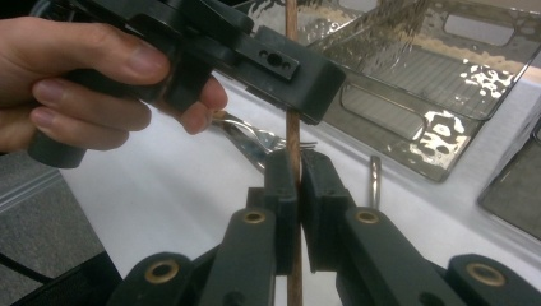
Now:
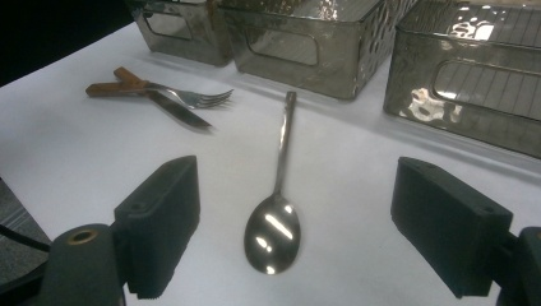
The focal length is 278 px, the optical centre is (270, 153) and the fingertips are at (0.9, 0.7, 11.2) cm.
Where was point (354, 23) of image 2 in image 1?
[474, 120]
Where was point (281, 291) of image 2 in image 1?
out of view
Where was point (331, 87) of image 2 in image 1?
[421, 163]
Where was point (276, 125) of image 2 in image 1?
[361, 193]
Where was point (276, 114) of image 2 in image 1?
[360, 179]
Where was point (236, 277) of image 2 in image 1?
out of view
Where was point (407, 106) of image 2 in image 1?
[514, 209]
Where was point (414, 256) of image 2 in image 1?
out of view
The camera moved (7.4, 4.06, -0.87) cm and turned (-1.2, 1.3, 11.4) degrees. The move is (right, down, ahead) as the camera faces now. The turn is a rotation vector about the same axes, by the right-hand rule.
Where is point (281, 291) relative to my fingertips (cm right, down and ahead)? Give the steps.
Match in image 1: out of view, so can't triangulate
Estimated depth ≈ 16.1 cm
Right of the camera = (x - centre x) · depth / focal length = (281 - 270) · 16.1 / 278 = 0.6 cm
Down from the camera = (y - centre y) · depth / focal length = (291 - 153) · 16.1 / 278 = 8.0 cm
From the fingertips = (right, down, depth) - fingertips = (0.6, 8.0, 16.1) - (0.9, 0.7, 11.2) = (-0.3, 7.3, 4.9) cm
Between the fingers? no
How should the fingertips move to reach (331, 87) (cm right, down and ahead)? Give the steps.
Match in image 1: (421, 163)
Lens distortion: small
Without the rotation = (421, 163) rotated by (1.2, -1.3, -11.4) degrees = (411, 128)
Parallax in x = 411 - 331 = 80 px
Pixels from centre = 411 - 270 = 141 px
Depth = (focal length · move right - pixels from centre · move ahead) / parallax = (278 · 7.4 - 141 · (-0.87)) / 80 = (2057.2 - (-122.67)) / 80 = 2179.87 / 80 = 27.2 cm
Right of the camera = (x - centre x) · depth / focal length = (331 - 270) · 27.2 / 278 = 6.0 cm
Down from the camera = (y - centre y) · depth / focal length = (87 - 153) · 27.2 / 278 = -6.5 cm
From the fingertips = (right, down, depth) - fingertips = (6.0, -6.5, 27.2) - (0.9, 0.7, 11.2) = (5.1, -7.2, 16.0) cm
Between the fingers? no
